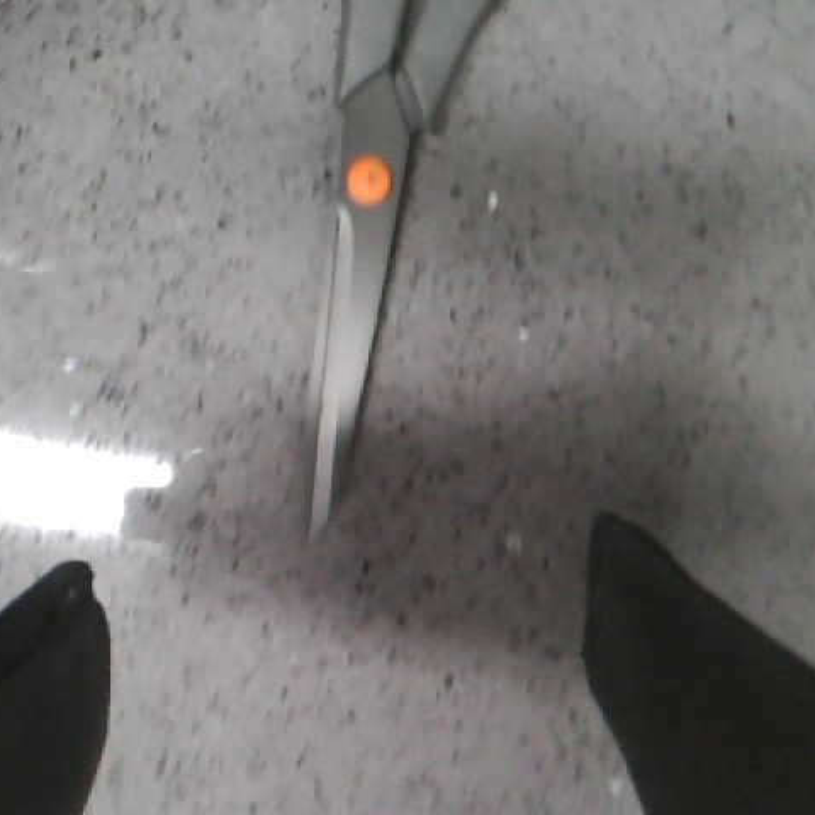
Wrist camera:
Q1. i need the depth for the scissors located at [399, 55]
[A] 19.1cm
[B] 32.3cm
[C] 11.3cm
[D] 54.4cm
A1. [A]

Q2. Identify whether the end effector should move up or down in the wrist image to point at the scissors located at [399, 55].
[A] down
[B] up
A2. [B]

Q3. can u tell if the scissors located at [399, 55] is left or right of gripper
[A] left
[B] right
A3. [B]

